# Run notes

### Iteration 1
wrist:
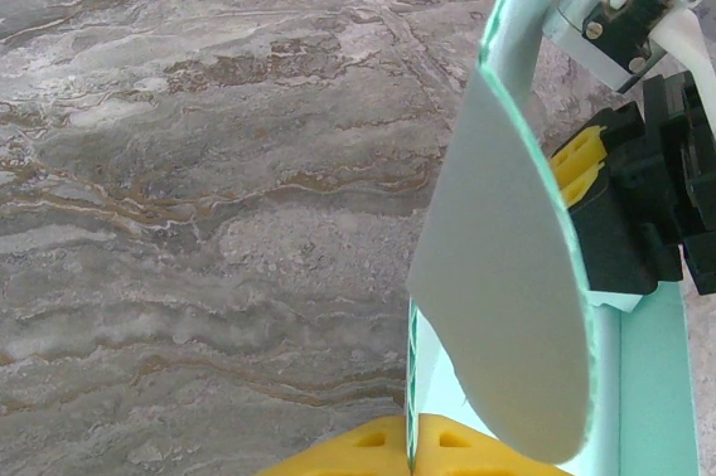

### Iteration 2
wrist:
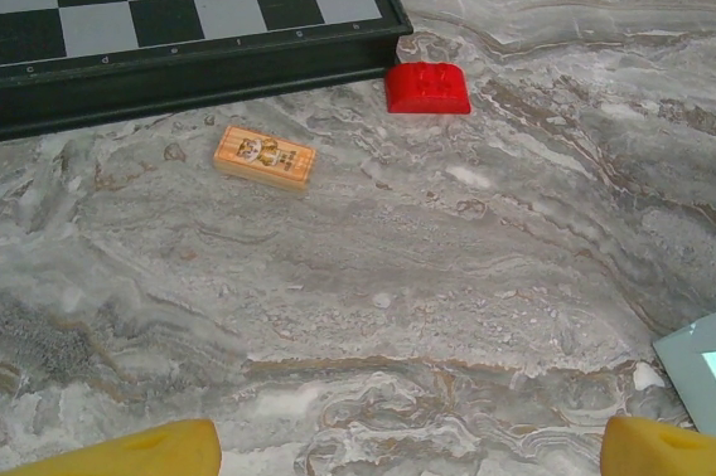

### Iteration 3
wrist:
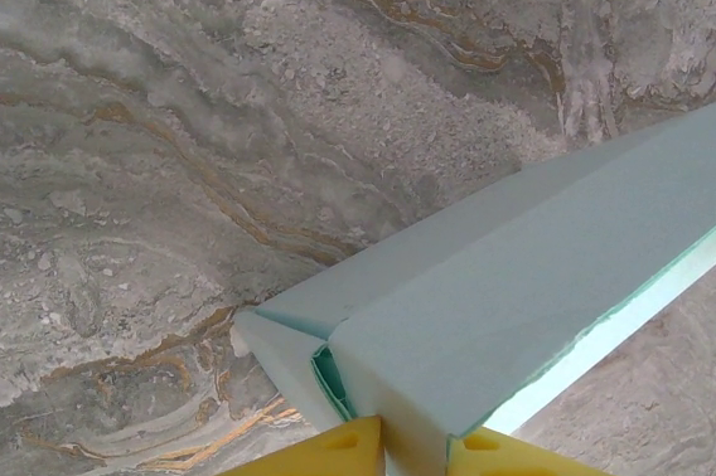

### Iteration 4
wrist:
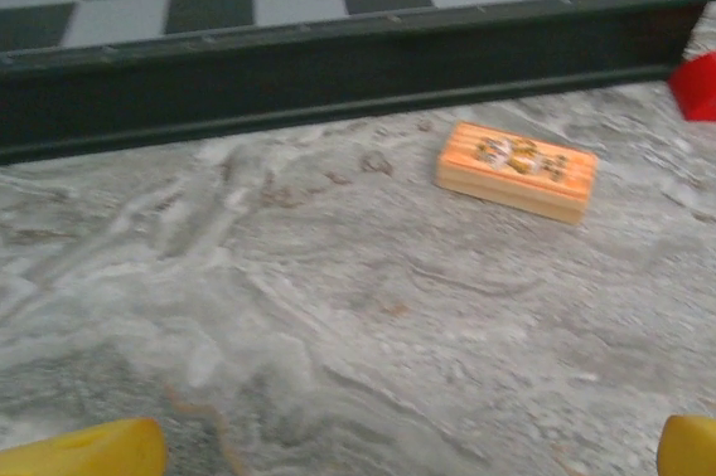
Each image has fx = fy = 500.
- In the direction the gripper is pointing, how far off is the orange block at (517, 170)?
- Roughly 12.5 centimeters
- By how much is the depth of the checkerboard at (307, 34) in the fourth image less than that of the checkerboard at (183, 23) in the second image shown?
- 10.7 centimeters
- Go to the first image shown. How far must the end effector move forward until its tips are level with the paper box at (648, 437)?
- Roughly 9.5 centimeters
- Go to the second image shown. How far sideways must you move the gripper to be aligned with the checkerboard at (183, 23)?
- 14.5 centimeters to the left
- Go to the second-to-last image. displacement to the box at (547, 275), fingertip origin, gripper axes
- 2.7 centimeters to the right, then 2.7 centimeters up, then 1.8 centimeters forward
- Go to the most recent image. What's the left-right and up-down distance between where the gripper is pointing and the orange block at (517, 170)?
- 4.3 centimeters to the right, then 2.0 centimeters up
